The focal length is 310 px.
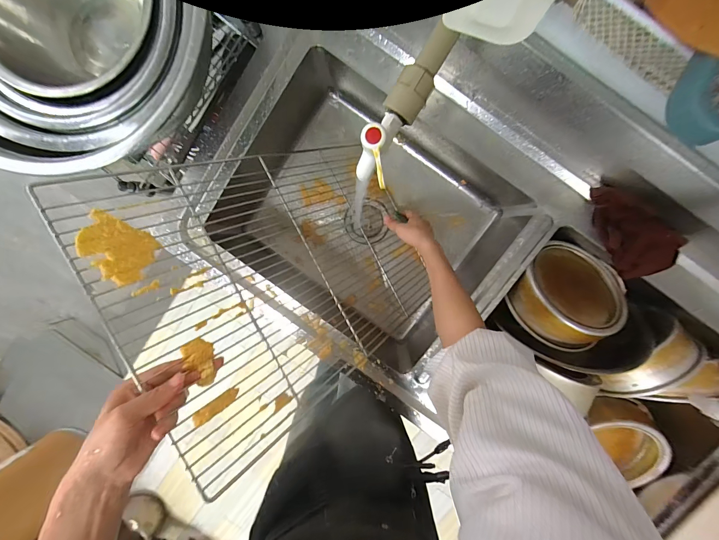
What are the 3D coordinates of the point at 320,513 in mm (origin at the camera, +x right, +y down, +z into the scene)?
(-52, 330, 425)

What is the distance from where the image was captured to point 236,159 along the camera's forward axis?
587 mm

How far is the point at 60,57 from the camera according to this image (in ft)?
1.748

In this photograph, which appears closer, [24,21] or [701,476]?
[24,21]

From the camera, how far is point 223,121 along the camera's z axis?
1.858ft

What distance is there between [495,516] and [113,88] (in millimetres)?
698

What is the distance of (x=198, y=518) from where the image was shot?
1559 millimetres

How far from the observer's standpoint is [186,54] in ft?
1.444

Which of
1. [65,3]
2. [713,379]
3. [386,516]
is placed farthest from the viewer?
[713,379]

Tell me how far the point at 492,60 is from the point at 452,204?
0.314 metres

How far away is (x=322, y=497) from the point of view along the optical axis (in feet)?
1.514

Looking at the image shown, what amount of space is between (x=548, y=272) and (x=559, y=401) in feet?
1.144

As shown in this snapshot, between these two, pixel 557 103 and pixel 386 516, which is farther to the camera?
pixel 557 103

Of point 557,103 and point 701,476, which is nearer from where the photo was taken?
point 557,103

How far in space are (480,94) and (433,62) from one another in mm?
263

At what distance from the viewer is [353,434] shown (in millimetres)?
550

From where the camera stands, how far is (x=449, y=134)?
658 millimetres

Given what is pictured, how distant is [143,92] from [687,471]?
3.790ft

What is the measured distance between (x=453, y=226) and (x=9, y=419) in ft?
7.698

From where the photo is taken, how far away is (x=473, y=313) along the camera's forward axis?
0.479 metres

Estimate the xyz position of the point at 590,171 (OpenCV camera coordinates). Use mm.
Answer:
(404, -173, 549)

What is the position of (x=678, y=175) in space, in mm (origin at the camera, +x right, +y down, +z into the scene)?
(440, -131, 432)

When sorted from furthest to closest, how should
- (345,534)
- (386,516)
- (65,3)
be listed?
(65,3) → (386,516) → (345,534)
